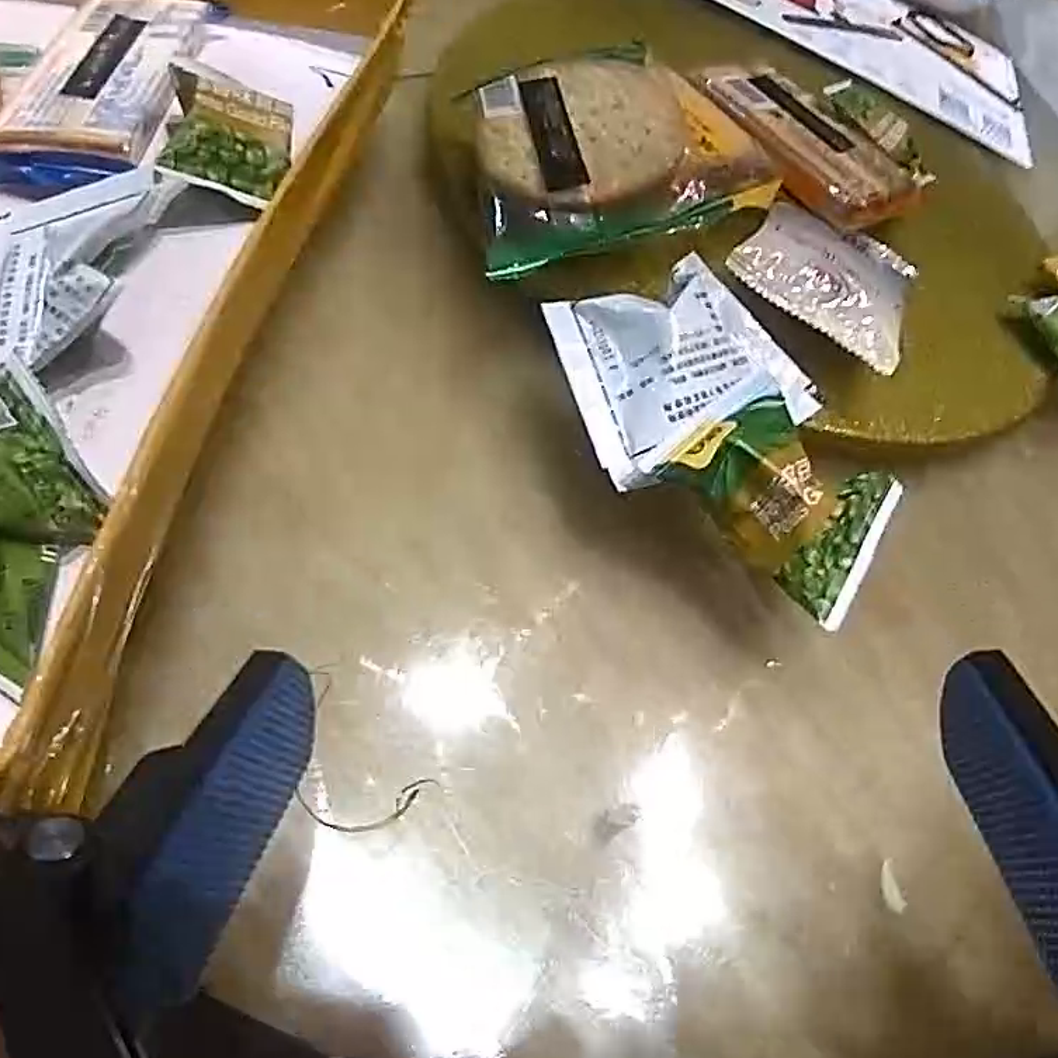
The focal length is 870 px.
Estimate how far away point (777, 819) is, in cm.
21.9
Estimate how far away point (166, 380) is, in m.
0.201
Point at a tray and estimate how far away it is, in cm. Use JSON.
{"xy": [66, 750], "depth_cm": 12.6}
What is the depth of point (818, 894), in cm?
20.8
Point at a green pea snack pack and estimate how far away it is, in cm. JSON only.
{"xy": [683, 396], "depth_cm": 23.9}
